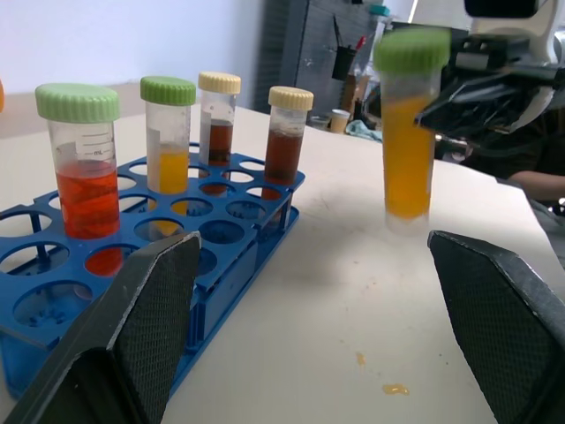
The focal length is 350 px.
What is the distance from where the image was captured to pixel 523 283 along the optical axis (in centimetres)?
6.6

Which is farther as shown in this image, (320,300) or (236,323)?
(320,300)

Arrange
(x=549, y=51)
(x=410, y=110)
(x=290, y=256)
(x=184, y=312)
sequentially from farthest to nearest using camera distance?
(x=290, y=256)
(x=549, y=51)
(x=410, y=110)
(x=184, y=312)

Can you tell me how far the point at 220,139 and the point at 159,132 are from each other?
80mm

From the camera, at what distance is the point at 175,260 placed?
0.083 m

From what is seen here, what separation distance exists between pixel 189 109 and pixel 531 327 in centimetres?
21.5

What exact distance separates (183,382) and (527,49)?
0.258m

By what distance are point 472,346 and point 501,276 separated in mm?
20

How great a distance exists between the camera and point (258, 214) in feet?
0.826

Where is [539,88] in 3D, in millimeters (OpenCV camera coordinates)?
(141, -68, 189)

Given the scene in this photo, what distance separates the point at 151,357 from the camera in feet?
0.221

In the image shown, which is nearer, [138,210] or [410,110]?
[410,110]

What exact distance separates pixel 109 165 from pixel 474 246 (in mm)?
169

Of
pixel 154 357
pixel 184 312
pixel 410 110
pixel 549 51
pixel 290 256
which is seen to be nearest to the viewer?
pixel 154 357

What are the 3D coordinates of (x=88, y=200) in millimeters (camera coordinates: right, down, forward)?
(-99, -6, 177)

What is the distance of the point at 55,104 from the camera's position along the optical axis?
0.494 ft

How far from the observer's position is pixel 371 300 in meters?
0.245

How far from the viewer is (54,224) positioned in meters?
0.190

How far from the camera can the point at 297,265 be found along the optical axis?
27.1 cm

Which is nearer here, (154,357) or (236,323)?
(154,357)

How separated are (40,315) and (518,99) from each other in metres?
0.278

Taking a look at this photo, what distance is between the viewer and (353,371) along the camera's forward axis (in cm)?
18.9

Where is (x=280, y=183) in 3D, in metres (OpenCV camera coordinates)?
(-0.002, -0.025, 0.294)
